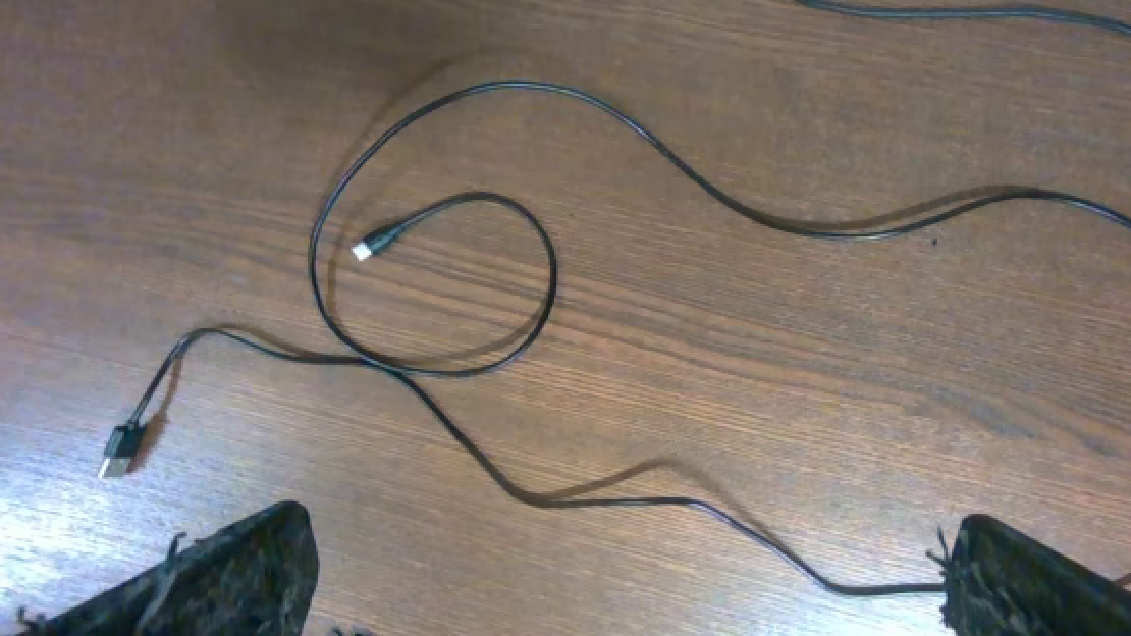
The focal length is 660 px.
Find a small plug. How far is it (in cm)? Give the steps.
Pixel: (125, 437)
Edge pixels: (110, 477), (133, 423)
Span in the image = √((133 - 110)² + (477 - 423)²) = 59 px
Physical span ≈ 3.3 cm
Depth = focal length × physical span / span in the image = 660 × 3.3 / 59 = 36.9 cm
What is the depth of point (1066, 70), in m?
0.346
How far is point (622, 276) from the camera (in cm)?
35.2
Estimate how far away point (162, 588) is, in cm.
6.7
